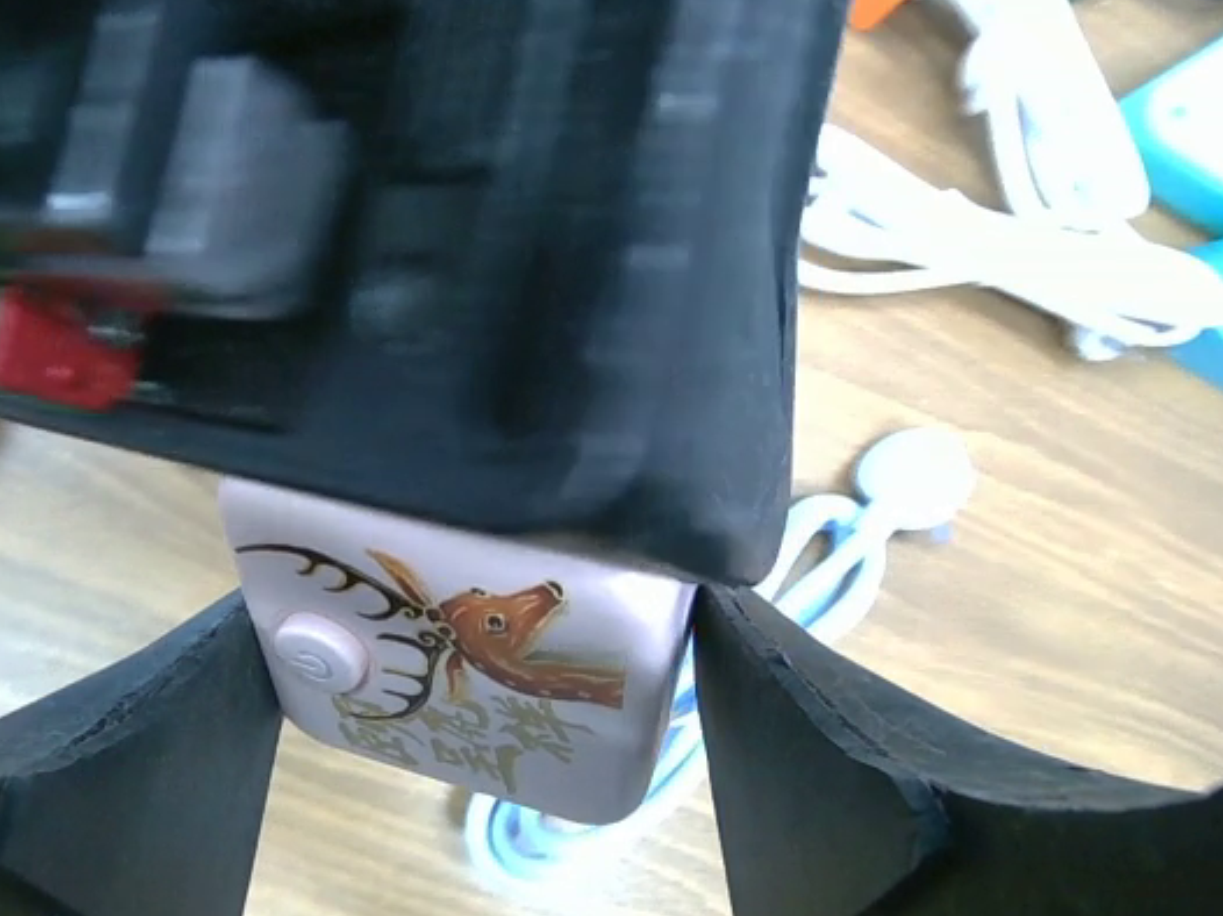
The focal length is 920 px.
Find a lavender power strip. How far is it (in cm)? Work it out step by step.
Pixel: (452, 668)
Edge pixels: (250, 616), (670, 708)
Apparent span = √((670 − 250)² + (708 − 616)²) = 430 px
Actual span ≈ 5.6 cm
Depth = focal length × actual span ÷ apparent span = 920 × 5.6 ÷ 430 = 12.0 cm
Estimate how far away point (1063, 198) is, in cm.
33.9
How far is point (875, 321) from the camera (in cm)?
34.9
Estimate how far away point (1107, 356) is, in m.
0.36
